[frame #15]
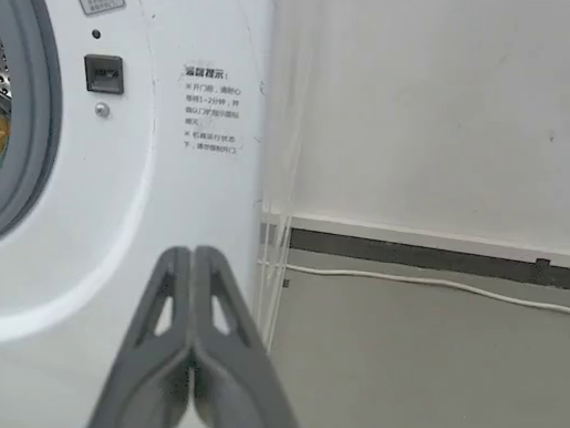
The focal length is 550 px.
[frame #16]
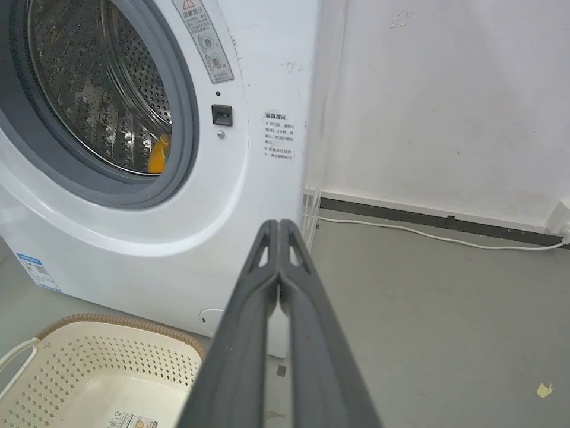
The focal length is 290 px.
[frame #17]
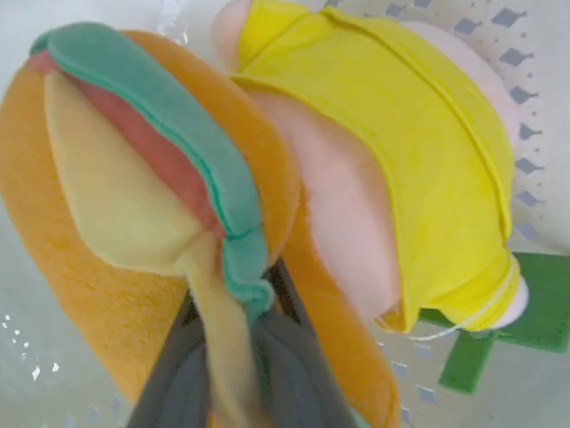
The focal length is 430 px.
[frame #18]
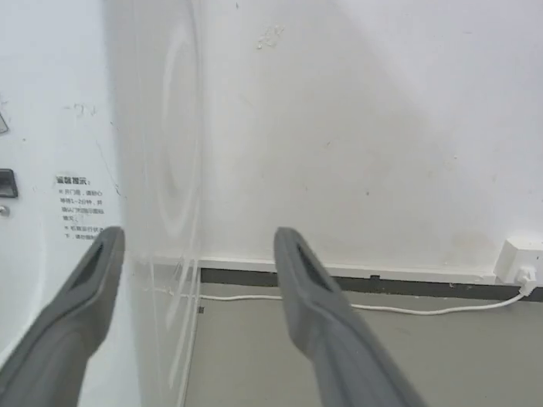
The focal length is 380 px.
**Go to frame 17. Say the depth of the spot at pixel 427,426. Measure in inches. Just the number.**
6.3

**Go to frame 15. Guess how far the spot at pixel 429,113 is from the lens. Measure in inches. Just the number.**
32.5

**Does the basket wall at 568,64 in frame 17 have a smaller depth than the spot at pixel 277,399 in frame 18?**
yes

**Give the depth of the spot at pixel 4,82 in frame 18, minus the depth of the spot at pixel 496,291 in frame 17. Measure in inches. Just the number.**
2.2

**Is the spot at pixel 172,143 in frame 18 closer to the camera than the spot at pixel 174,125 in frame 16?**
no

